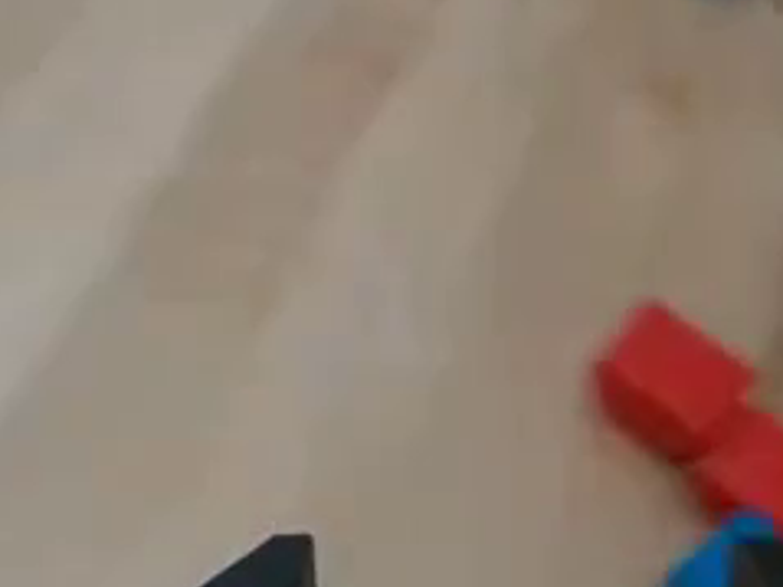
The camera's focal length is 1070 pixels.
What's the actual width across the red block seen at column 673, row 378 in inches? Digits only. Answer: 1.5
